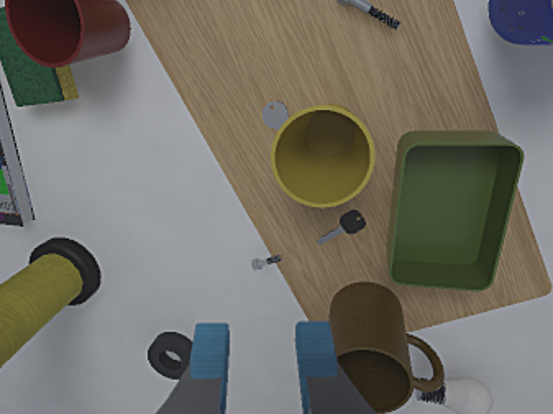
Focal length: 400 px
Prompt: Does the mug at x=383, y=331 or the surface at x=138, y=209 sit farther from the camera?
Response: the surface at x=138, y=209

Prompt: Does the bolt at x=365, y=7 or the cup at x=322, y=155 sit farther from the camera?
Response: the cup

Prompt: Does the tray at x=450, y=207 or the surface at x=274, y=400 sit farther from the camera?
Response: the surface at x=274, y=400

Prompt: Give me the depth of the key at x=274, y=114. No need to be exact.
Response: 38 centimeters

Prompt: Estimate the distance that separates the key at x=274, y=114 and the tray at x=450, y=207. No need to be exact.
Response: 19 centimeters

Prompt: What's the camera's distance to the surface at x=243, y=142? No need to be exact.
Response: 40 centimeters

